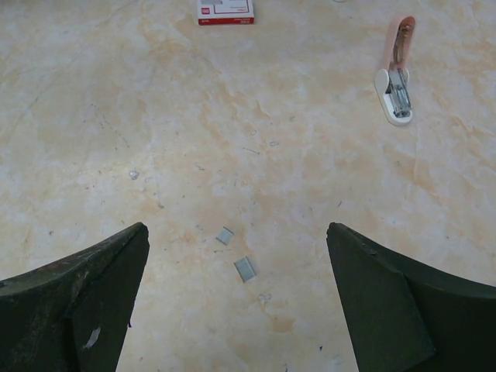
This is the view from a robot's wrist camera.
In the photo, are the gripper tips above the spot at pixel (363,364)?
Yes
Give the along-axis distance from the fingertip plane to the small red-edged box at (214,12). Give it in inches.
12.5 inches
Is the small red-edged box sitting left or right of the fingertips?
Left
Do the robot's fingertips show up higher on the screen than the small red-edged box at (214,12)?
No
